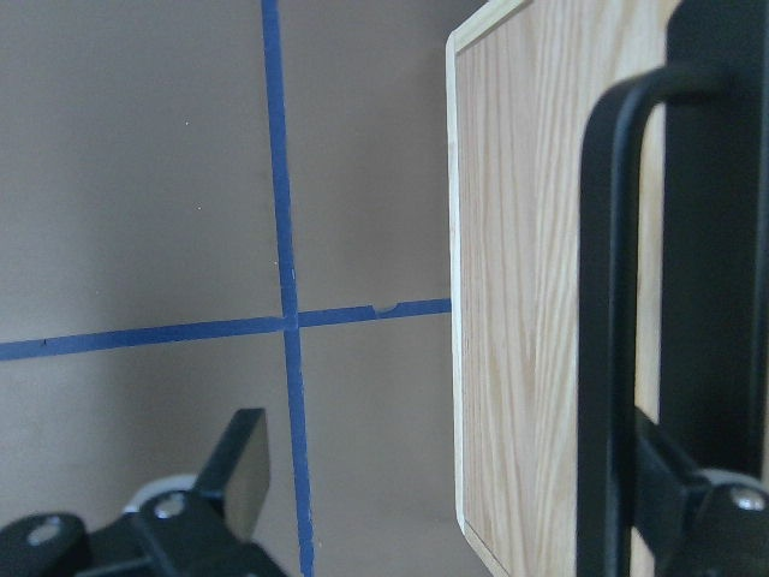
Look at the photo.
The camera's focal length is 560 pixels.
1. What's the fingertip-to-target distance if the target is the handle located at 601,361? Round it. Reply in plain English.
The Euclidean distance from the gripper fingertips to the handle located at 601,361 is 5 cm.
